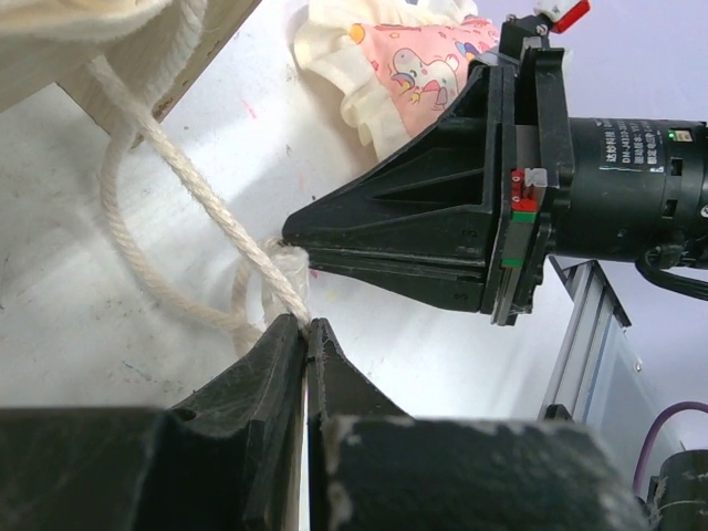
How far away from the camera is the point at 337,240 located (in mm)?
185

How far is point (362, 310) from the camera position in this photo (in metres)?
0.286

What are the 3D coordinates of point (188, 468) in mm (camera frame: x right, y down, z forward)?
(-15, 18, 41)

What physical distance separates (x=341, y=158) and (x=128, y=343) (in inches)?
6.99

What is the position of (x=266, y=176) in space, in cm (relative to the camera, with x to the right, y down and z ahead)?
(-4.9, -4.9, 26.2)

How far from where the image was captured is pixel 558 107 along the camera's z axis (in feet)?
0.592

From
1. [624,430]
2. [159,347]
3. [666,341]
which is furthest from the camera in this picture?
[666,341]

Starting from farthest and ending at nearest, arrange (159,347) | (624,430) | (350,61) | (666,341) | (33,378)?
(666,341) > (624,430) > (350,61) > (159,347) > (33,378)

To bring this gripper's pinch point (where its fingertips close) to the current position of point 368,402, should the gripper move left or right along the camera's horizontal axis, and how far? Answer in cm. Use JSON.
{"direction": "right", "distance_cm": 1.8}

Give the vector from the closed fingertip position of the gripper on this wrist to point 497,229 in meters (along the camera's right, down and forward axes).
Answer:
(0.064, -0.031, 0.019)

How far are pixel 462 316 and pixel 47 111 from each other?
0.285m

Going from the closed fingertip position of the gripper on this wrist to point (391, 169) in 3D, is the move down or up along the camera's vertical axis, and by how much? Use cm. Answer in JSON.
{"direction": "up", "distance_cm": 5.9}

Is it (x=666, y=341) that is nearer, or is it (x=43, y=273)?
(x=43, y=273)

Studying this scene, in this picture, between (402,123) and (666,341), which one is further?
(666,341)

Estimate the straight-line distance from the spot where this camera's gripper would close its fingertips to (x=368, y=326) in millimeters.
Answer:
141

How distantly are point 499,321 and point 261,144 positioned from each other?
0.515 ft

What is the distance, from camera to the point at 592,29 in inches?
17.19

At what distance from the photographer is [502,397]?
0.365m

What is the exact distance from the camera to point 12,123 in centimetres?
17.9

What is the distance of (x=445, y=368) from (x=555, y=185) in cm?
19.5

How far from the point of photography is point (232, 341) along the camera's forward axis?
0.221 metres

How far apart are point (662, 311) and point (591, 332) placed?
0.103m

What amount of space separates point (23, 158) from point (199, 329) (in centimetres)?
9.9

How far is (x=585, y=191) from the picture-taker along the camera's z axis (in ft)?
0.587

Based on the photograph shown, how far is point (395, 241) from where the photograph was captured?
0.588 ft

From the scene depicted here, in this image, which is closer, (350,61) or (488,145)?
(488,145)

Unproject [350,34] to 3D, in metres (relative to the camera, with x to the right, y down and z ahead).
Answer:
(-0.003, -0.144, 0.300)
